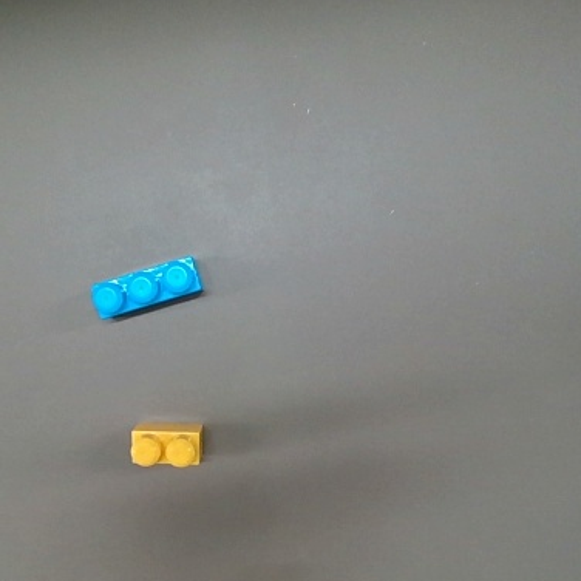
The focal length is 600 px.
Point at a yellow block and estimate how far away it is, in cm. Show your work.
Position in the image: (155, 442)
Endpoints: (132, 445), (201, 445)
Apparent span = 201 - 132 = 69 px
True span ≈ 6.3 cm
Depth = focal length · true span / apparent span = 600 · 6.3 / 69 = 54.8 cm
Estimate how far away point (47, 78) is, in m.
0.541
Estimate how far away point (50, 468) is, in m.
0.593
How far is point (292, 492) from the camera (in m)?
0.590
